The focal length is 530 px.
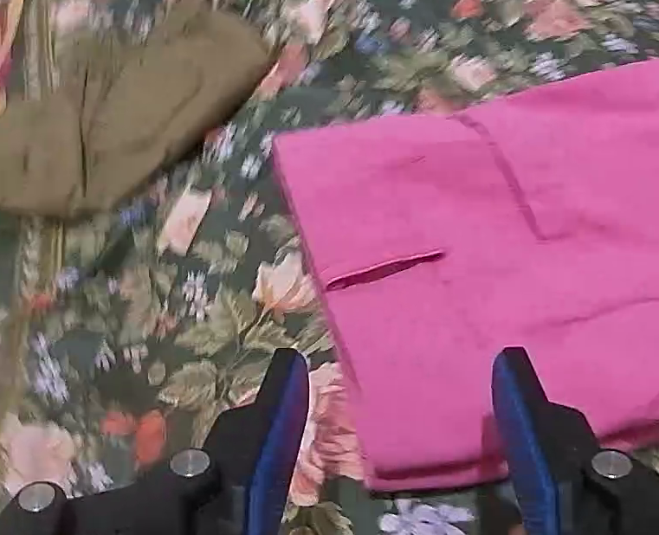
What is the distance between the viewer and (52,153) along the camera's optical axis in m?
0.429

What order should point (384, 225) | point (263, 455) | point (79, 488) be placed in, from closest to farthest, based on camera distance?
point (263, 455)
point (384, 225)
point (79, 488)

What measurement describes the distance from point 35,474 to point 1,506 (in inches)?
1.21

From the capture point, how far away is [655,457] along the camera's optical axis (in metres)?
0.155

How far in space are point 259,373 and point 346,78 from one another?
0.205 meters

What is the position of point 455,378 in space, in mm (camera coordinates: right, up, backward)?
(41, -38, -173)

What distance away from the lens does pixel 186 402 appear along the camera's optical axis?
0.226 meters

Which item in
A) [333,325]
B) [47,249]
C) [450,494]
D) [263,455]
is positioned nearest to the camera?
[263,455]

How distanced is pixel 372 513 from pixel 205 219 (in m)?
0.182

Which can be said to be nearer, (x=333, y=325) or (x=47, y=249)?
(x=333, y=325)

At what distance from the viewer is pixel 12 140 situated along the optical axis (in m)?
0.436

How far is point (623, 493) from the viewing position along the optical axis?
67mm

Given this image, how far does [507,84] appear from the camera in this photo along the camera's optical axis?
0.356m

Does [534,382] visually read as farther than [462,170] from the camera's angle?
No

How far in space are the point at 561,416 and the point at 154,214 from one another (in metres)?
0.367

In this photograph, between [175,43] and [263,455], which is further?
[175,43]

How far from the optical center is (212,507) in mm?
77

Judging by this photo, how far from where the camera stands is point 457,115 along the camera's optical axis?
0.298 meters

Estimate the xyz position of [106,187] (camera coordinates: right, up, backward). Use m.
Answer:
(-0.189, 0.064, -0.418)

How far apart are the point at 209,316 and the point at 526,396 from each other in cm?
18.1

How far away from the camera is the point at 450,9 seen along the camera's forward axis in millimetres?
387

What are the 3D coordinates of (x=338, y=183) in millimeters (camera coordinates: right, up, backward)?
(4, 38, -238)

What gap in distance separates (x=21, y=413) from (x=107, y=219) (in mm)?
175
